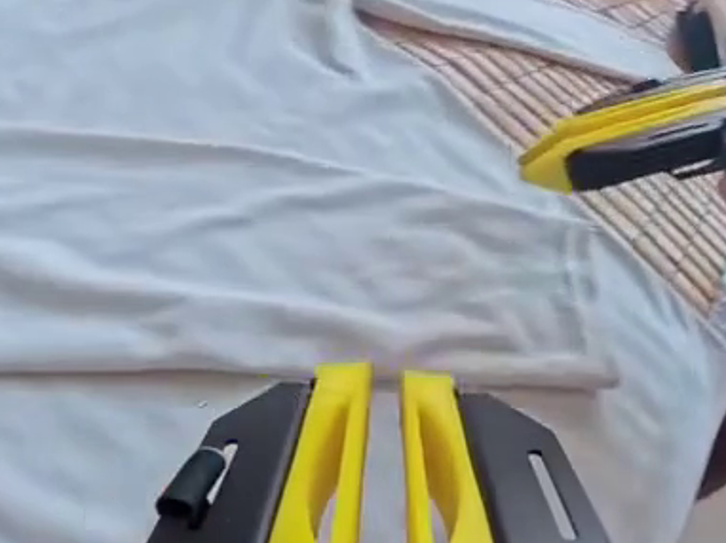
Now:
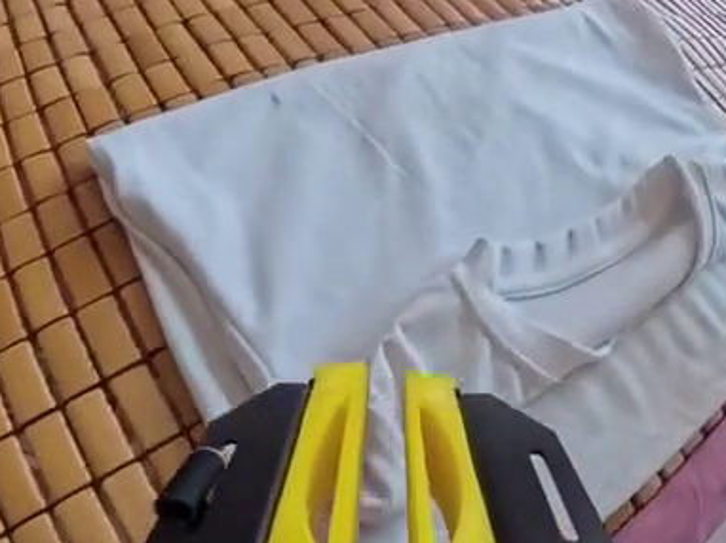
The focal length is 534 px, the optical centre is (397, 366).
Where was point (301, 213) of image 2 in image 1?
out of view
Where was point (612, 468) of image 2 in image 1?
out of view
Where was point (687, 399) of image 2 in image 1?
out of view
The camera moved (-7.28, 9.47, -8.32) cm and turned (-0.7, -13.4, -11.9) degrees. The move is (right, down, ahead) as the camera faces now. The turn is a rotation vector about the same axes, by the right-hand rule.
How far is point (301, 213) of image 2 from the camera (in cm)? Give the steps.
In image 1: out of view, so can't triangulate
Estimated depth ~ 30.4 cm
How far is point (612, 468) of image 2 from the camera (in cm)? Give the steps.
In image 1: out of view, so can't triangulate
Estimated depth ~ 29.1 cm
